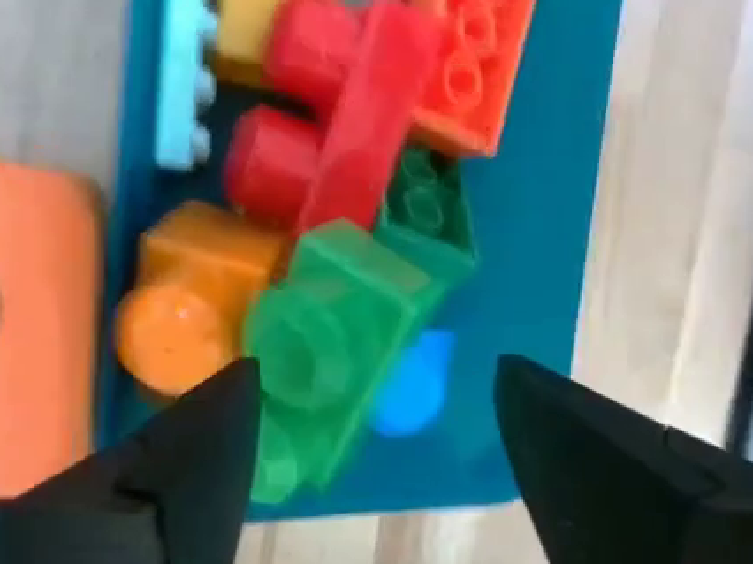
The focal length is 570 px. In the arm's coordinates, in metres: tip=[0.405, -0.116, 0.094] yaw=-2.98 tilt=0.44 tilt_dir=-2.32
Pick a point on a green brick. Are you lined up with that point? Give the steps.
Green brick: at (334, 322)
Spot straight below the gripper: (356, 364)
Error right in the picture ≈ -0.005 m
Error up in the picture ≈ 0.009 m
Picture right, in the arm's axes = (cos(yaw), sin(yaw)) = (cos(-2.98), sin(-2.98)) = (-0.987, -0.161)
Picture up, in the arm's axes = (-sin(yaw), cos(yaw)) = (0.161, -0.987)
Move = error right · picture right + error up · picture up = -0.005 · (-0.987, -0.161) + 0.009 · (0.161, -0.987) = (0.006, -0.008) m
Target = tip + move = (0.405, -0.116) + (0.006, -0.008) = (0.411, -0.124) m
Distance to move = √(0.006² + (-0.008)²) = 0.010 m
Lined up (within 0.02 m)? 0.010 < 0.02, so yes
